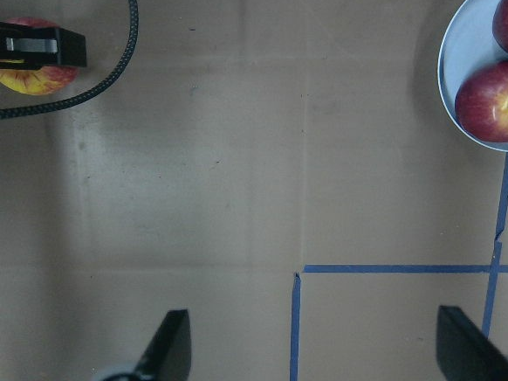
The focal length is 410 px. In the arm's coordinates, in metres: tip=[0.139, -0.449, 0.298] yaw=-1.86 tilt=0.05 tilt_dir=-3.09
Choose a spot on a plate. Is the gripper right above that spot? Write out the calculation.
Plate: pixel (470, 48)
Where the gripper would land: (288, 182)
Gap right in the image ≈ 0.192 m
Gap up in the image ≈ 0.141 m
Image right, in the arm's axes = (cos(yaw), sin(yaw)) = (cos(-1.86), sin(-1.86)) = (-0.285, -0.958)
Image up, in the arm's axes = (-sin(yaw), cos(yaw)) = (0.958, -0.285)
Move = gap right × image right + gap up × image up = 0.192 × (-0.285, -0.958) + 0.141 × (0.958, -0.285) = (0.080, -0.224) m
Target = tip + move = (0.139, -0.449) + (0.080, -0.224) = (0.219, -0.673) m
Length of the move = √(0.080² + (-0.224)²) = 0.238 m
Lined up (within 0.02 m)? 0.238 ≥ 0.02, so no
